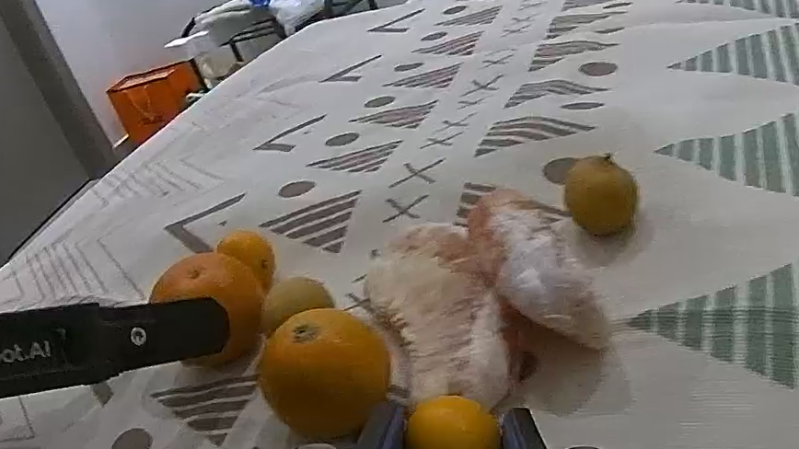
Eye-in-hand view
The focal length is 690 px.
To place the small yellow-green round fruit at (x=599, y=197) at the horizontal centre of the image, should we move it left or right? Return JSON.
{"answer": "left"}
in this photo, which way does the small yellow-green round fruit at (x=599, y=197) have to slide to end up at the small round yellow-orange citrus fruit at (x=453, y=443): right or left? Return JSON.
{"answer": "left"}
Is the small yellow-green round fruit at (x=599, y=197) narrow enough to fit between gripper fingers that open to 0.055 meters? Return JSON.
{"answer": true}
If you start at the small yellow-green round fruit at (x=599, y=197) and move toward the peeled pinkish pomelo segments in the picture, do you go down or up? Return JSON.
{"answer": "down"}
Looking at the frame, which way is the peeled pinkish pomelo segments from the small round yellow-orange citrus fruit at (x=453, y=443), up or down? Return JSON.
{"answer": "up"}
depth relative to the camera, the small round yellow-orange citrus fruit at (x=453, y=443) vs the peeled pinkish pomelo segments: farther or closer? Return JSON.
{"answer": "closer"}
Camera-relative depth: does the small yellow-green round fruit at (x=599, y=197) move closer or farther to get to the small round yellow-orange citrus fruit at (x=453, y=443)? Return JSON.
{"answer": "closer"}
